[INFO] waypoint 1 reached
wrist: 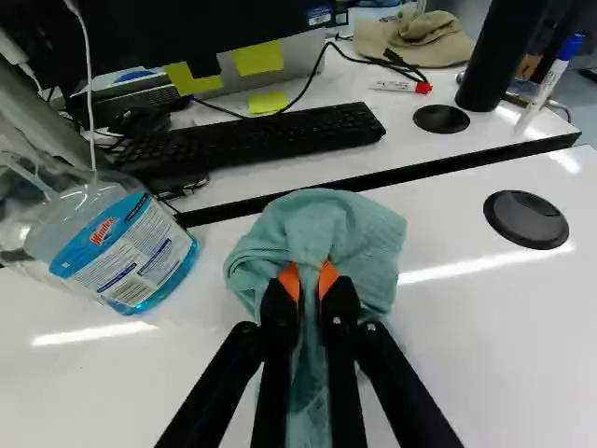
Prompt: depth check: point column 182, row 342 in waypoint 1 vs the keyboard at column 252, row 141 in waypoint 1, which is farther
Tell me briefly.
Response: The keyboard at column 252, row 141 in waypoint 1 is further.

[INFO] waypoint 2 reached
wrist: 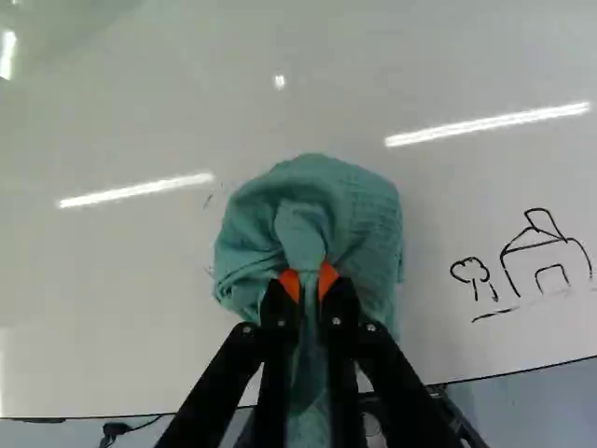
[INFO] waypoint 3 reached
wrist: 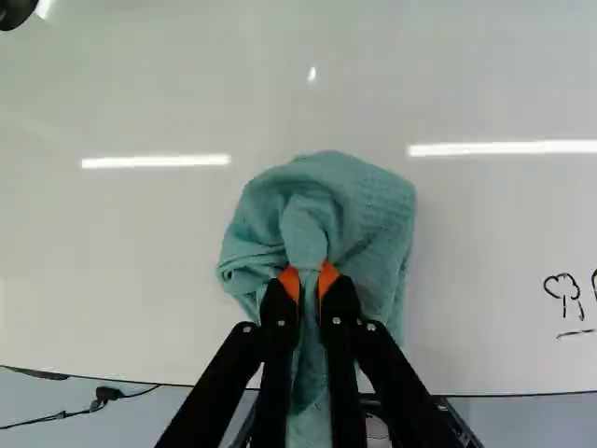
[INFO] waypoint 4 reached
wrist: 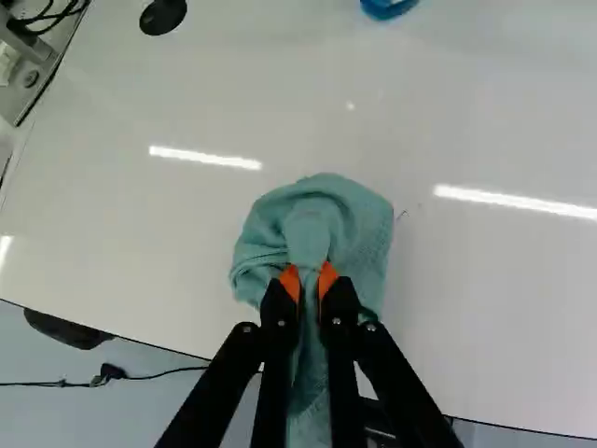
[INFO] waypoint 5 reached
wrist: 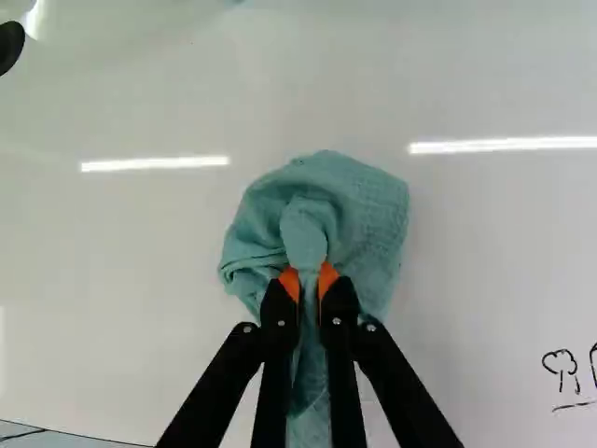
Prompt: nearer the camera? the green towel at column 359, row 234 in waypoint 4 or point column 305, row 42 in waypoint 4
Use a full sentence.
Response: It looks like the green towel at column 359, row 234 in waypoint 4 is nearer.

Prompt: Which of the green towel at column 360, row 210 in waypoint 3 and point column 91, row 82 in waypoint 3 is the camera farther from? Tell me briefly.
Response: Point column 91, row 82 in waypoint 3 is the farther one.

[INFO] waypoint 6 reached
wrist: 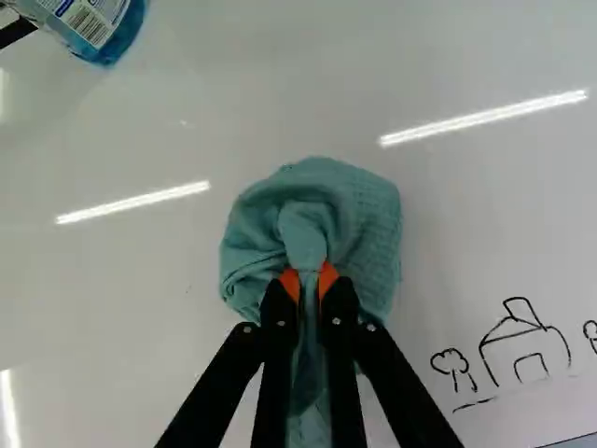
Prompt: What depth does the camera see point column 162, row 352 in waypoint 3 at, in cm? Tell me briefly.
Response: About 22.2cm.

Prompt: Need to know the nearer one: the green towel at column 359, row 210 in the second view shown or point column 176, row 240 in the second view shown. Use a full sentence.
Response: The nearer one is the green towel at column 359, row 210 in the second view shown.

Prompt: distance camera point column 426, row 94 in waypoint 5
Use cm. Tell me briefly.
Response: Its depth is about 21.8cm.

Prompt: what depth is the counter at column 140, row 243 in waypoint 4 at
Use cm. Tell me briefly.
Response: It's about 29.6cm away.

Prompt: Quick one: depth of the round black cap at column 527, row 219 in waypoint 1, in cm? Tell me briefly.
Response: That's 26.1cm.

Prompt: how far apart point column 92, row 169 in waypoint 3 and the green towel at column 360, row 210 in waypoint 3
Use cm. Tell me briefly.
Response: Roughly 30.3cm.

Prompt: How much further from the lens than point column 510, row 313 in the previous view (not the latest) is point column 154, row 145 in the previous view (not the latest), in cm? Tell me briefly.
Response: The gap is 5.3cm.

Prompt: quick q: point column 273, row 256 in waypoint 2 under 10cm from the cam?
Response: no

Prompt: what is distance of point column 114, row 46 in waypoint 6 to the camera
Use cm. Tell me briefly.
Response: The camera is 24.9cm from point column 114, row 46 in waypoint 6.

